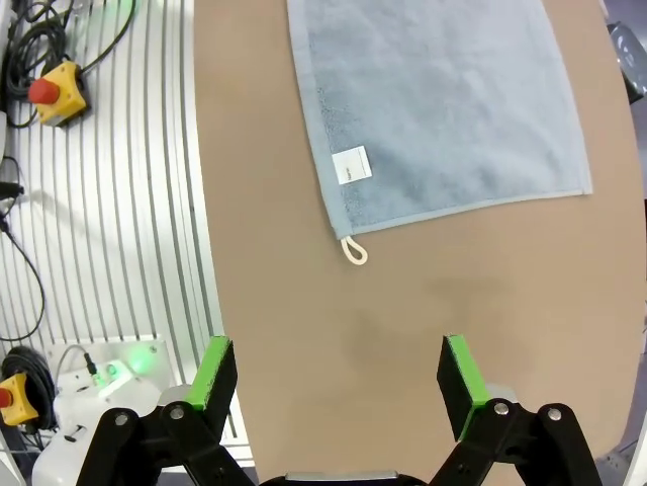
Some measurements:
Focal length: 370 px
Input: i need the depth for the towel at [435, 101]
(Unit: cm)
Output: The towel at [435, 101] is at a depth of 36.2 cm.
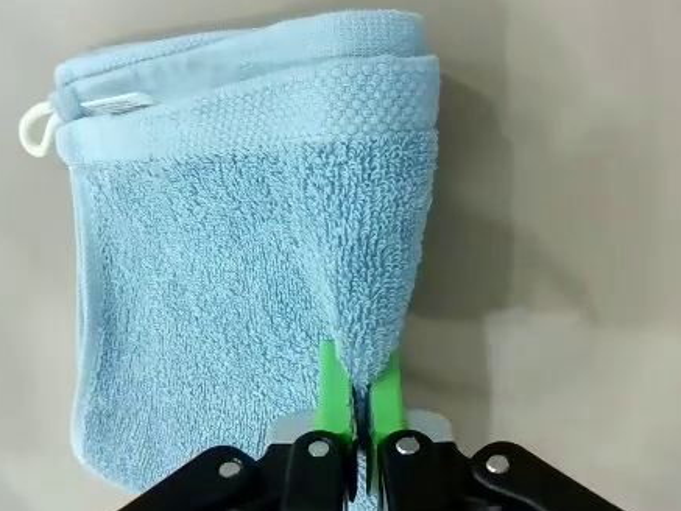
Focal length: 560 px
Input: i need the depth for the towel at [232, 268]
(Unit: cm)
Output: The towel at [232, 268] is at a depth of 18.4 cm.
